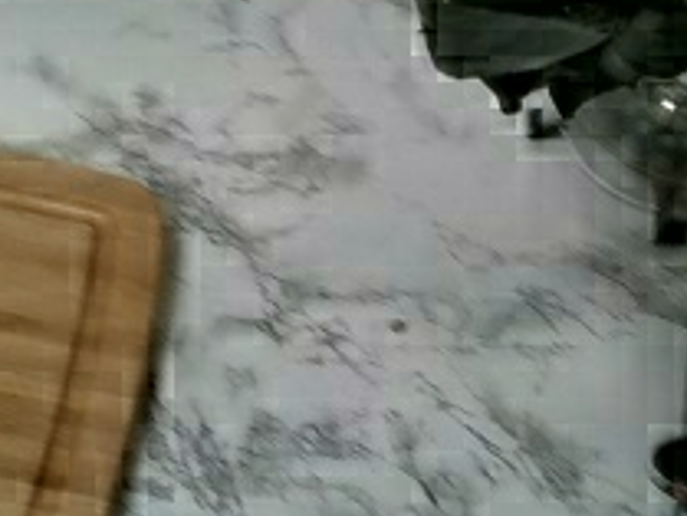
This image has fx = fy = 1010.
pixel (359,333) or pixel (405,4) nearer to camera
pixel (359,333)

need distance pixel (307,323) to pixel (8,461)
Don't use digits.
twelve centimetres

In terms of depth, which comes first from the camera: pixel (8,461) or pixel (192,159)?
pixel (8,461)

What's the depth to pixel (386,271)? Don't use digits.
forty centimetres

